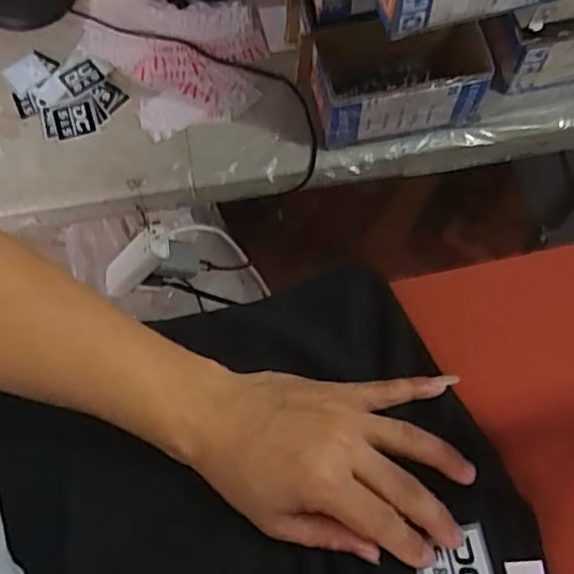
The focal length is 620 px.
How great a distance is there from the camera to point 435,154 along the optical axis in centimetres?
62.9

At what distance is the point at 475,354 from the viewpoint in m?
0.398

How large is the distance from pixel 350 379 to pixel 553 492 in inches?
5.53

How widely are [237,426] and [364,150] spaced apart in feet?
1.179

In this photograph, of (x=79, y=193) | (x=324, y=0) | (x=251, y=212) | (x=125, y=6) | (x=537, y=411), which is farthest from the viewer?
(x=251, y=212)

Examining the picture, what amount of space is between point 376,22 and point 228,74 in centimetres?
17.1

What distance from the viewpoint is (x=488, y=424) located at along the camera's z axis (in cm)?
38.5

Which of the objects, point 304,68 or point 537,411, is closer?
point 537,411

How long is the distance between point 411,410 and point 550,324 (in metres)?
0.114

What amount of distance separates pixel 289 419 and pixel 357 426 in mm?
38

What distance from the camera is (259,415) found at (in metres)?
0.346

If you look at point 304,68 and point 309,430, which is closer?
point 309,430

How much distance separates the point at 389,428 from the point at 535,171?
3.710ft

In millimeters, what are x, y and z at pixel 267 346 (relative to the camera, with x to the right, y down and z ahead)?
(-12, 37, 394)

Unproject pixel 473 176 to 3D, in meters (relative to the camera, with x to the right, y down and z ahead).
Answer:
(0.418, -0.249, 1.371)

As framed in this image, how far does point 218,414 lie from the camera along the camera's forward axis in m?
0.346

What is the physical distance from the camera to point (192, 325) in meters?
0.412

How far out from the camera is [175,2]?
69.2cm

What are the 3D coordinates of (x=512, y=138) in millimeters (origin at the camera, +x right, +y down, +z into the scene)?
(233, -153, 629)

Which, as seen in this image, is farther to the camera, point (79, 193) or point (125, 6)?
point (125, 6)

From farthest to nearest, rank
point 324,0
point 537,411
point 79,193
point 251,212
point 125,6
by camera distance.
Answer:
point 251,212 → point 125,6 → point 79,193 → point 324,0 → point 537,411

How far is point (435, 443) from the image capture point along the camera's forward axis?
359mm

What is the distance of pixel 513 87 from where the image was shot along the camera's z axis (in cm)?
61.4
